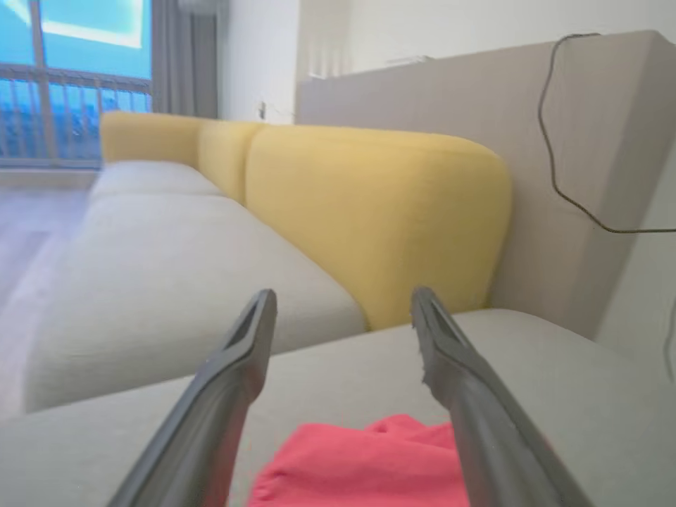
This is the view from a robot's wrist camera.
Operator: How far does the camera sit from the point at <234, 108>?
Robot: 111.6 inches.
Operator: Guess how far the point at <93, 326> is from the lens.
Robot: 20.3 inches.
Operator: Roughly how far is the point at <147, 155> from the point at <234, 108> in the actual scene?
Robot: 31.3 inches.
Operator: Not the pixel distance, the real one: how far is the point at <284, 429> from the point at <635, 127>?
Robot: 30.5 inches.
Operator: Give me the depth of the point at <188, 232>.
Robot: 37.4 inches.
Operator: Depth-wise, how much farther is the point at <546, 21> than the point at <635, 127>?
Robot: 13.5 inches.
